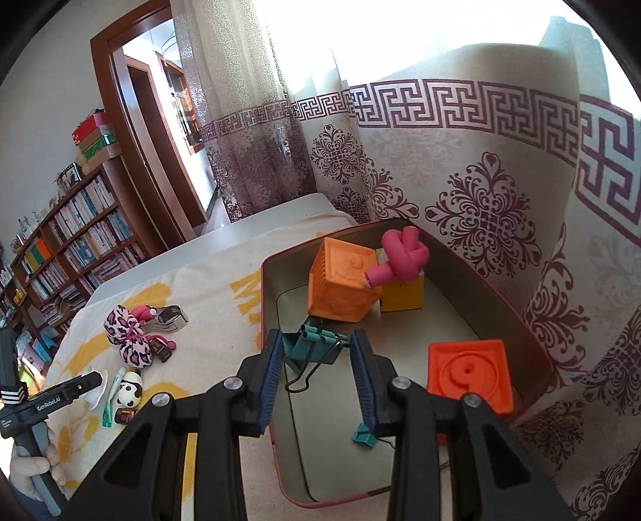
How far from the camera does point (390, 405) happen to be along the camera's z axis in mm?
69

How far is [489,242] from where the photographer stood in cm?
21.8

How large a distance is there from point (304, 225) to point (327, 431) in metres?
0.351

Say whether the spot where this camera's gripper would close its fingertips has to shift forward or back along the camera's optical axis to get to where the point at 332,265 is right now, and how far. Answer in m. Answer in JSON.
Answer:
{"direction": "forward", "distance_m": 0.081}

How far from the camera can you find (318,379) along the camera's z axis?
7.87 inches

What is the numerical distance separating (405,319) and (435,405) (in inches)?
6.59

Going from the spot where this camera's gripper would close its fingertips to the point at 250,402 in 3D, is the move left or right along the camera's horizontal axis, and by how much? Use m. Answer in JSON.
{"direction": "left", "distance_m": 0.022}

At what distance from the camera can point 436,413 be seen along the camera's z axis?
0.208 feet

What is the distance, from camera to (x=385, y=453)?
13.5 centimetres

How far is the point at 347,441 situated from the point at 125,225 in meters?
1.630

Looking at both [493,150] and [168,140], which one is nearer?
[493,150]

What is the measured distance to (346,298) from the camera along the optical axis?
21.5cm

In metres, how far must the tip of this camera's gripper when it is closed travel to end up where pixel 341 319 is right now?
0.109

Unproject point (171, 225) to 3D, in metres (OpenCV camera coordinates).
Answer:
(-0.965, -0.324, 1.425)

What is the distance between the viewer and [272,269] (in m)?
0.273

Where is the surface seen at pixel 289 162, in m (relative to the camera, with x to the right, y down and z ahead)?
(-0.067, -0.279, 0.576)

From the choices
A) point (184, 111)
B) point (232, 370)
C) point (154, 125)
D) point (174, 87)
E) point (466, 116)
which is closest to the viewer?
point (466, 116)

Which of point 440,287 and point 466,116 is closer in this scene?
point 466,116

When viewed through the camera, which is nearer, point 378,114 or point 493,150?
point 493,150

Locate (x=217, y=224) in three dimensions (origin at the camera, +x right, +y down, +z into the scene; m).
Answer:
(-1.088, -0.541, 2.547)

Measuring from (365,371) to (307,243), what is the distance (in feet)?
0.674

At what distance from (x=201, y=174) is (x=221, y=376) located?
3398 millimetres

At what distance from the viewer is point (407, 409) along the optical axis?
0.207 feet

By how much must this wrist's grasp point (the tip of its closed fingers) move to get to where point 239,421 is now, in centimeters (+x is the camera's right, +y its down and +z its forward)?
(-2.4, 0.9, -6.6)

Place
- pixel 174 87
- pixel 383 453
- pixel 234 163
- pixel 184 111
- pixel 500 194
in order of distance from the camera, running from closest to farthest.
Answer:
pixel 383 453, pixel 500 194, pixel 234 163, pixel 174 87, pixel 184 111

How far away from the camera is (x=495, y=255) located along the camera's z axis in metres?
0.218

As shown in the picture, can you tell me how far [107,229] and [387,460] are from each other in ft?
5.766
